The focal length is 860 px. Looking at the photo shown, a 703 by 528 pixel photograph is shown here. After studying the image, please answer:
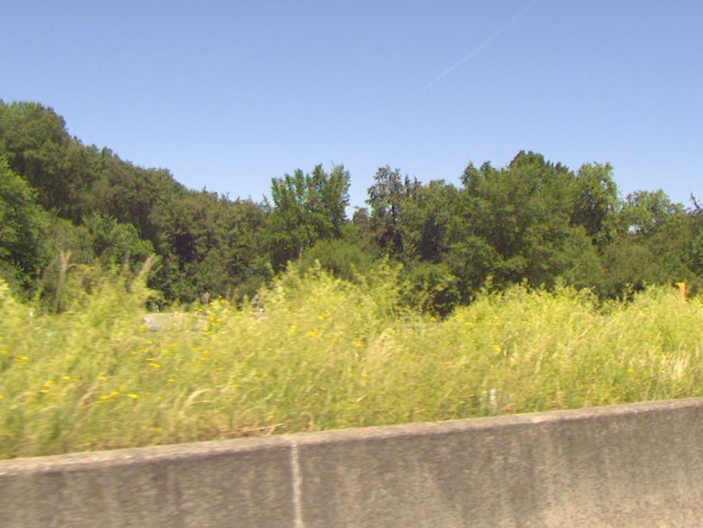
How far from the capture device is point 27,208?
5415 cm

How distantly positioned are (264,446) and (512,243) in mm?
58505

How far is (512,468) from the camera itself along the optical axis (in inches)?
157

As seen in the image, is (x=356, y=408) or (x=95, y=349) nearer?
(x=356, y=408)

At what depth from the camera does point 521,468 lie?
13.1ft

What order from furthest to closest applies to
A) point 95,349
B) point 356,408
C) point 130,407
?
point 95,349 → point 356,408 → point 130,407

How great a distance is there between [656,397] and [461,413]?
4.51 ft

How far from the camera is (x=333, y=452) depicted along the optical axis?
3.43 m

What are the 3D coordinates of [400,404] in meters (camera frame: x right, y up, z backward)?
(0.22, -0.64, -4.07)

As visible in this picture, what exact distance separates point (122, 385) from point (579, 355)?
2896mm

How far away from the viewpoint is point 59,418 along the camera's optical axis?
315 centimetres

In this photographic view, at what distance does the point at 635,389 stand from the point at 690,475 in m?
0.59

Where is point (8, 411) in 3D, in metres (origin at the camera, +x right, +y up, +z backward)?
(-1.25, -0.52, -3.05)

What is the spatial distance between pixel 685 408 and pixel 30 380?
3423 mm

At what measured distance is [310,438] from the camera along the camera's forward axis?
3357 mm

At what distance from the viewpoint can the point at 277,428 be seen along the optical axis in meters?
3.44

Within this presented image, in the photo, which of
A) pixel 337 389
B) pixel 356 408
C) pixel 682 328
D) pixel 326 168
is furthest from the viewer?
pixel 326 168

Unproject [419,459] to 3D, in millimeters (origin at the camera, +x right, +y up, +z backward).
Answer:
(283, -799, -3687)

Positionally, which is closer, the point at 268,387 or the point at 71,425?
the point at 71,425

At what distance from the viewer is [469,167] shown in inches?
2274

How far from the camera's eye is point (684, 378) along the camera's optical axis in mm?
5384

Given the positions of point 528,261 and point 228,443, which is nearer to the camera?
point 228,443

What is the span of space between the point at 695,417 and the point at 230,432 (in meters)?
2.79
